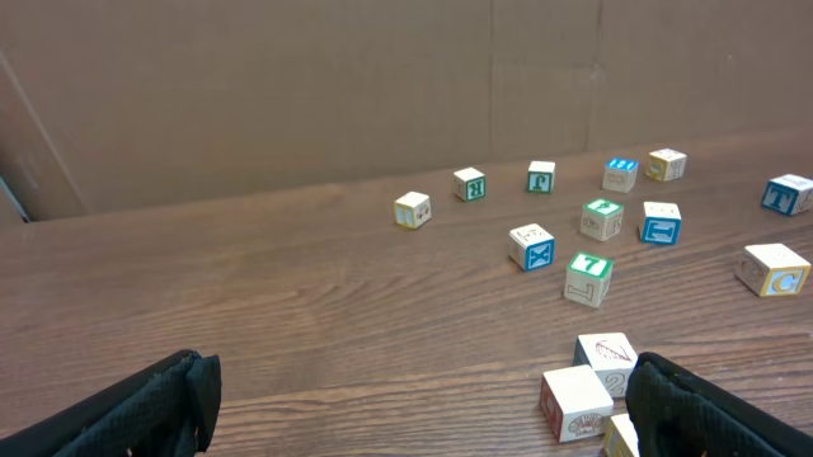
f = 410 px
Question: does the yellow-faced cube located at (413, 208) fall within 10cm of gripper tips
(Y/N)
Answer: N

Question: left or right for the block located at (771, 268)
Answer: Right

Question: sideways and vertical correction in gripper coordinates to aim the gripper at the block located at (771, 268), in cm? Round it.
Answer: Right: 28cm / down: 9cm

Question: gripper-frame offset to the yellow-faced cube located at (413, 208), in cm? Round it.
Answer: Right: 1cm / down: 11cm / forward: 35cm

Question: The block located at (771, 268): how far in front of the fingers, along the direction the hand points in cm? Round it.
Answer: 20cm

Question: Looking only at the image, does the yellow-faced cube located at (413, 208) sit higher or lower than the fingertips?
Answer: Higher

